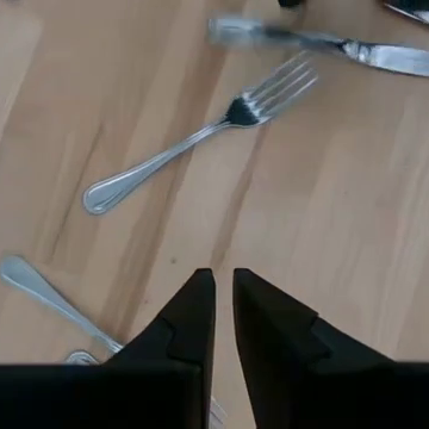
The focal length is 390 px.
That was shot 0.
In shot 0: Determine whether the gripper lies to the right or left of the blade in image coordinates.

left

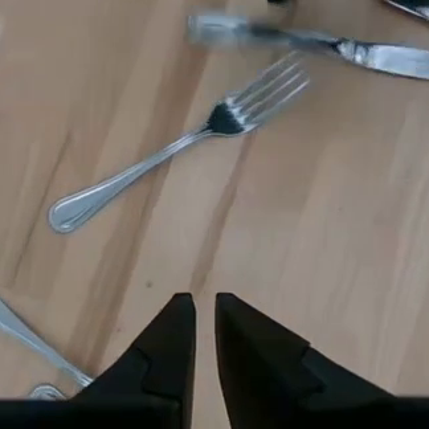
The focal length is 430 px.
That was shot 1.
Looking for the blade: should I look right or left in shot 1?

right

